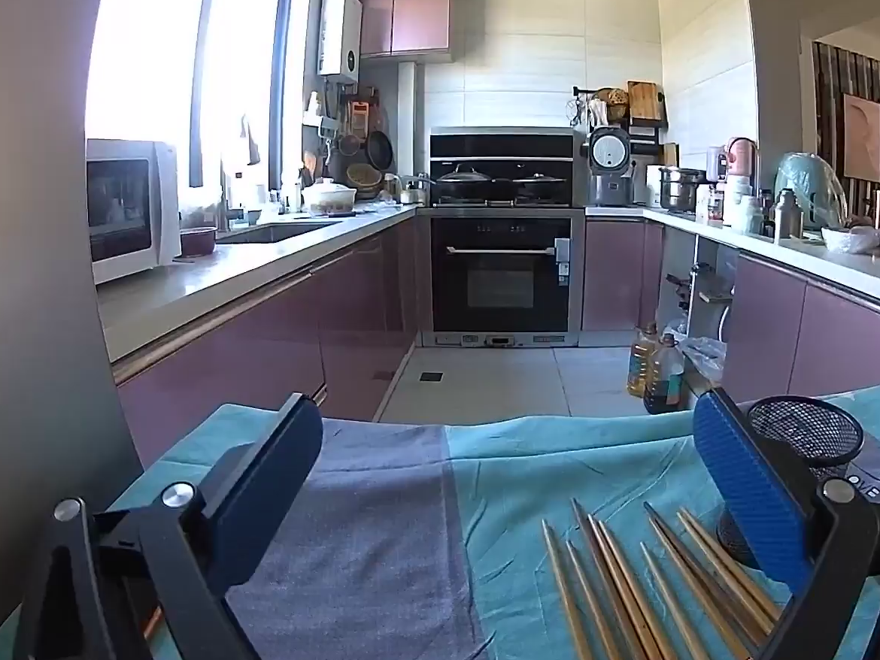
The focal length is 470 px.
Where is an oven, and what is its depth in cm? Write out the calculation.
Pixel: (508, 269)
Endpoints: (430, 276), (582, 277)
Apparent size = √((582 − 430)² + (277 − 276)²) = 152 px
Actual size ≈ 80.8 cm
Depth = focal length × actual size ÷ apparent size = 470 × 80.8 ÷ 152 = 249.8 cm
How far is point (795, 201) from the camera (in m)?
1.30
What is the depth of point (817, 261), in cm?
92.0
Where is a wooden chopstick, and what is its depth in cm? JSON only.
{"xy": [653, 632], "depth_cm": 18.7}
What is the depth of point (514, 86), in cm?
277.0
